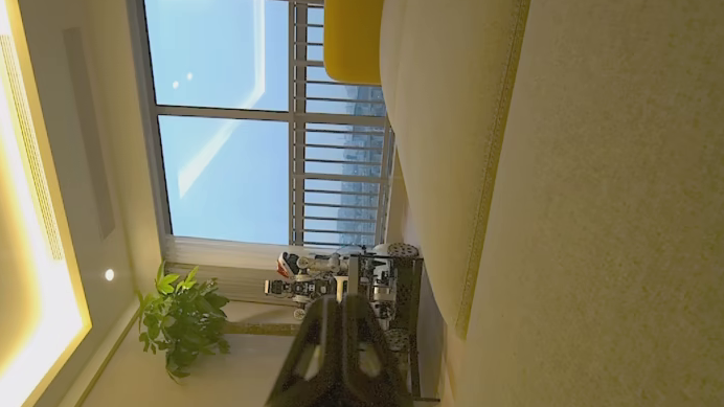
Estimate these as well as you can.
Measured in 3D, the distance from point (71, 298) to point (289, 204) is 6.4 feet.
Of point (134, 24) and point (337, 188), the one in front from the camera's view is point (134, 24).
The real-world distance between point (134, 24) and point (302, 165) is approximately 5.4 feet.
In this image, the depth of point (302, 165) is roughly 14.8 feet.
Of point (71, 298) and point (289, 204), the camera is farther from point (289, 204).
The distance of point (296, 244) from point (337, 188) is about 2.2 feet.
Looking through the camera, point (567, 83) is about 0.9 feet away.
